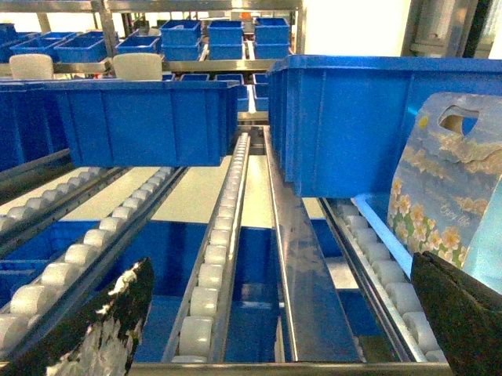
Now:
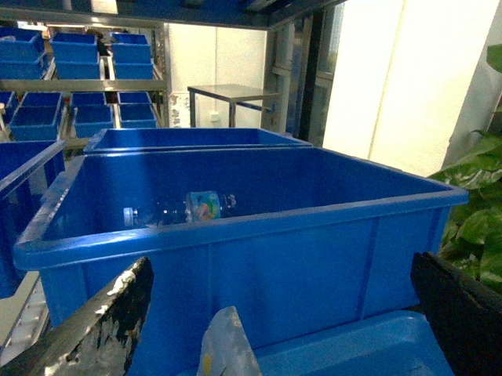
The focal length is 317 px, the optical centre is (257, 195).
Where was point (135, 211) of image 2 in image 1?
hidden
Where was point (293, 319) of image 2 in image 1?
hidden
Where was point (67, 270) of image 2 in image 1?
[314, 78]
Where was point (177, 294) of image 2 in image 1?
[377, 117]
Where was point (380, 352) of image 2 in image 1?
out of view
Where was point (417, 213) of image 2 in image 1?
out of view
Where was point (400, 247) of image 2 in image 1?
out of view
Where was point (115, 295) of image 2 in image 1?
on the gripper
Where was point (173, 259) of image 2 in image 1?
[381, 85]
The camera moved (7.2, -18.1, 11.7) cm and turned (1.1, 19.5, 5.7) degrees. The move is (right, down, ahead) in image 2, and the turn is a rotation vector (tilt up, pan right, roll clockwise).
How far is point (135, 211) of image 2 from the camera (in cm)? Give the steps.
Same point in image 1: hidden, so can't triangulate
Depth by eye ≈ 58.9 cm
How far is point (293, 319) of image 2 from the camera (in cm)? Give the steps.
Same point in image 1: hidden, so can't triangulate
Depth by eye ≈ 35.6 cm
